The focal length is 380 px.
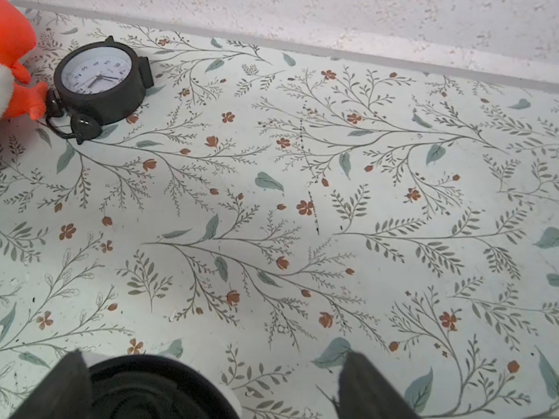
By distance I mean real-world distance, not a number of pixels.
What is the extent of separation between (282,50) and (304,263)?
0.295 metres

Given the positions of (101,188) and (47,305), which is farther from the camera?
(101,188)

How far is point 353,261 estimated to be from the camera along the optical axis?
1.207 feet

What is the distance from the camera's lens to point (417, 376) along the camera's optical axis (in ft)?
1.069

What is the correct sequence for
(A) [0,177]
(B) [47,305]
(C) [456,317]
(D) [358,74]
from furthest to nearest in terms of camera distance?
(D) [358,74] → (A) [0,177] → (C) [456,317] → (B) [47,305]

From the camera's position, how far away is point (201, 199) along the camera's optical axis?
0.386 m

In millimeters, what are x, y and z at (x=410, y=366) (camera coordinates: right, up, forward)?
(95, -109, 329)

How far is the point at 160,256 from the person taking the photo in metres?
0.351

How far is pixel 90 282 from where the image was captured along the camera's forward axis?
331mm

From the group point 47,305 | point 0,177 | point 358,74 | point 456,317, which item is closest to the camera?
point 47,305

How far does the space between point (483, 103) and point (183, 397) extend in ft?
1.563

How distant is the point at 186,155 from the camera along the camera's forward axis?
1.351 feet

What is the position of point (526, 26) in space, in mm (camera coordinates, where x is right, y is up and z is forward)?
(297, 212, 503)

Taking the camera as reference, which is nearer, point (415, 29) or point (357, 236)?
point (357, 236)

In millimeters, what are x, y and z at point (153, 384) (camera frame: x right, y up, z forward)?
(-46, -57, 137)

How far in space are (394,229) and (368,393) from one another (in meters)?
0.314

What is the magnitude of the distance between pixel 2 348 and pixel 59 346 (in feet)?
0.158

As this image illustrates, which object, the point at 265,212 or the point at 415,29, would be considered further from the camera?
the point at 415,29

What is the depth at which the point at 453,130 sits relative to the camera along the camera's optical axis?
18.15 inches

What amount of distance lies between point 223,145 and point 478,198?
0.262m

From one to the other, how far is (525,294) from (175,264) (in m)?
0.299

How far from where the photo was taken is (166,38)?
20.32 inches

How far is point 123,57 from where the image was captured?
43.1cm
